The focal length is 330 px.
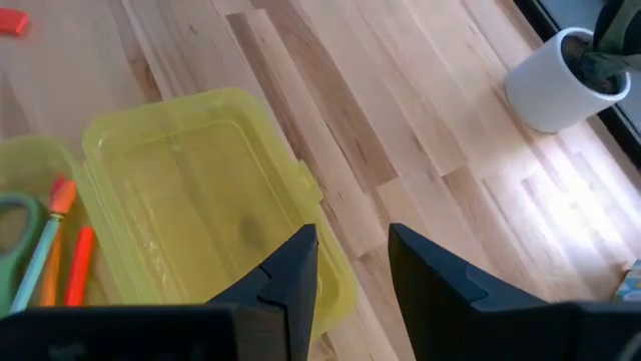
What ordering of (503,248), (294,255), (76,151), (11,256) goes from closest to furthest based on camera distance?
(294,255), (11,256), (76,151), (503,248)

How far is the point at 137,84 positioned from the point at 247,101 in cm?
9.9

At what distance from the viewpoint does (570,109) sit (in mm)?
362

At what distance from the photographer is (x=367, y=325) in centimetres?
27.3

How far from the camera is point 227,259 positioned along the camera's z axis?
263 mm

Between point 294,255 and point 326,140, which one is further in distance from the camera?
point 326,140

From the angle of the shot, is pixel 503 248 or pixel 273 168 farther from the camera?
pixel 503 248

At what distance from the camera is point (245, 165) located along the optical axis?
11.54 inches

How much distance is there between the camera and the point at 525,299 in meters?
0.060

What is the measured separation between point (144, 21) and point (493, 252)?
0.417 m

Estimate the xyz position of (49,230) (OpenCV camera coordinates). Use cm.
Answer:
(-19.5, 3.4, 22.5)

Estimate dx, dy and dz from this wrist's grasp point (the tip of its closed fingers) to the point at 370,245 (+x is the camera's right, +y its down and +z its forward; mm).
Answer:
(28, 39, 189)

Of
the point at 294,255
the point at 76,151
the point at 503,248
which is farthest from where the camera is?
the point at 503,248

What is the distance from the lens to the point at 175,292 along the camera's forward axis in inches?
9.66

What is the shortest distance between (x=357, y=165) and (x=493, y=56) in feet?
0.871

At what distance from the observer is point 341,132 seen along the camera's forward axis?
331mm

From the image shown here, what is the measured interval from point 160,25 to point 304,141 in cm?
18.6

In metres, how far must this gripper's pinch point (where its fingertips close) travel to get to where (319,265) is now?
0.180

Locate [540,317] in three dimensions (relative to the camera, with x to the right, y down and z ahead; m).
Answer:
(0.027, 0.017, 0.041)

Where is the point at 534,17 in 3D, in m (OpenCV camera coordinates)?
(0.301, -0.240, 0.470)

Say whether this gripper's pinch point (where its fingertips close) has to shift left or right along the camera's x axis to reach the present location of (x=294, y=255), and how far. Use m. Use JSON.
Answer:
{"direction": "left", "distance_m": 0.019}

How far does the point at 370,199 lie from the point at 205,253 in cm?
15.4

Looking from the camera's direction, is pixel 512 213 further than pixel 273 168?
Yes

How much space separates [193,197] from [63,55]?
176mm

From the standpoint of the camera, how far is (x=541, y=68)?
0.363 metres

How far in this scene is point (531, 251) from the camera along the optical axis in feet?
1.113

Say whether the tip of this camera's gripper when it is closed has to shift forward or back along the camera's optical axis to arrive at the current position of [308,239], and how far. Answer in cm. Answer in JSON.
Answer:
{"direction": "back", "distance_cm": 1.8}
